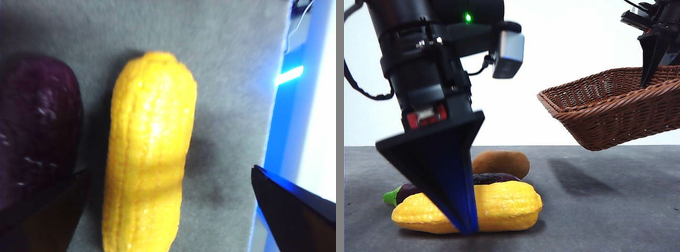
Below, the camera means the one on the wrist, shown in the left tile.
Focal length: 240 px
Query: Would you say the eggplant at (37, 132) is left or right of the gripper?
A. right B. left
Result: B
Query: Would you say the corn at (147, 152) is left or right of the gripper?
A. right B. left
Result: B
